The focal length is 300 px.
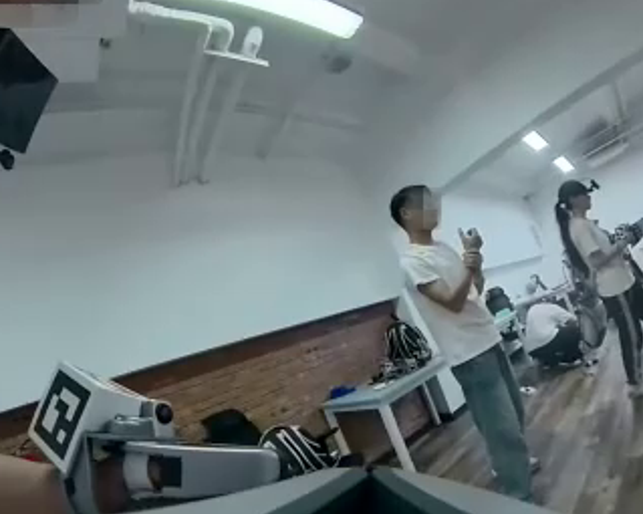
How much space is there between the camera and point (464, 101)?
7.960 ft

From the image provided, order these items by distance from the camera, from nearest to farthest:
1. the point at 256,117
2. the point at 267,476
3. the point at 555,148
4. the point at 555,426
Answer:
the point at 267,476 → the point at 555,426 → the point at 256,117 → the point at 555,148

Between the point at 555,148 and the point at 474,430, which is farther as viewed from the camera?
the point at 555,148

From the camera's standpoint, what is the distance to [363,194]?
11.335 feet

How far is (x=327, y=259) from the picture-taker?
280.1 cm

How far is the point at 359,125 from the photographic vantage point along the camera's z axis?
321.0 cm

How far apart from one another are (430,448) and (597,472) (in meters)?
1.473

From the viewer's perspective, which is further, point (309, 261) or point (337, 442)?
point (309, 261)

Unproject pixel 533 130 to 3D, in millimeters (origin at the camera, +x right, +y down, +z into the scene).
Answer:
(1638, -1104, 2092)

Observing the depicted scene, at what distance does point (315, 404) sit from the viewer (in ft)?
7.179

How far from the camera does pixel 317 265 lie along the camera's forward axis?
2.719 meters

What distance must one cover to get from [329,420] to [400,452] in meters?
0.727

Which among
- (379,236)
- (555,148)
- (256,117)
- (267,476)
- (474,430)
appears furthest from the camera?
(555,148)

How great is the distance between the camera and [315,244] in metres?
2.807

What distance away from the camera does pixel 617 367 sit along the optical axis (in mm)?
1819

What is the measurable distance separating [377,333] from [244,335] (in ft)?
4.113

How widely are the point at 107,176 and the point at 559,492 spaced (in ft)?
11.669

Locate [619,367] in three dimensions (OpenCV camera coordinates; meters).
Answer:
(2.611, 0.860, 1.796)

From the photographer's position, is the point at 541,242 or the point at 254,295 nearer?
the point at 254,295

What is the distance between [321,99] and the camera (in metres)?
2.758

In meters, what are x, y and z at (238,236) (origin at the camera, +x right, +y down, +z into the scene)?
(-0.664, -0.170, 2.502)

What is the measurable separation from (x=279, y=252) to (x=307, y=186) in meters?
0.857

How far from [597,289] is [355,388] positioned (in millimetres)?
1999
